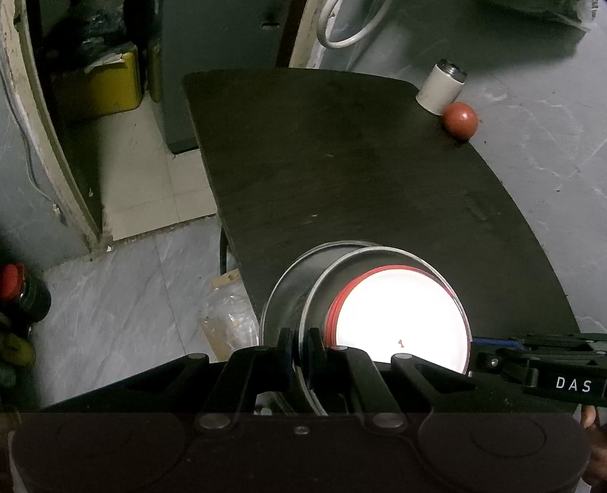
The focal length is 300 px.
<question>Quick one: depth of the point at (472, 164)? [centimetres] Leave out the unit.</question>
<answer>45.9</answer>
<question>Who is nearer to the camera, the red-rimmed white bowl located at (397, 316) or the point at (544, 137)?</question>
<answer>red-rimmed white bowl located at (397, 316)</answer>
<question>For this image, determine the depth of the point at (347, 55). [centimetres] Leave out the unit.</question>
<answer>72.0</answer>
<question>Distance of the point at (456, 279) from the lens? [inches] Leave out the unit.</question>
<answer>12.1</answer>
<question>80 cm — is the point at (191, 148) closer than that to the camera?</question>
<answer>no</answer>
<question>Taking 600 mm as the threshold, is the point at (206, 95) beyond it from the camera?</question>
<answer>no</answer>
